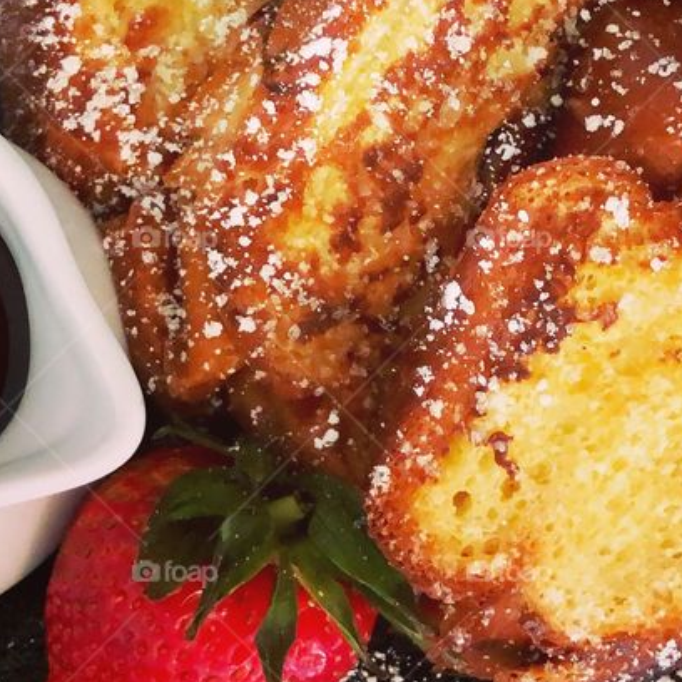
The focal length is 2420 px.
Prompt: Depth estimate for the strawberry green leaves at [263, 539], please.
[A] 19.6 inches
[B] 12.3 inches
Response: [B] 12.3 inches

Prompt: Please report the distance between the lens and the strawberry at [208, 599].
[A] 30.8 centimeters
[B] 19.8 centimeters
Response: [A] 30.8 centimeters

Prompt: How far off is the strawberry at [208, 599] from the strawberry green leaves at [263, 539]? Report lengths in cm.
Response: 1.0 centimeters.

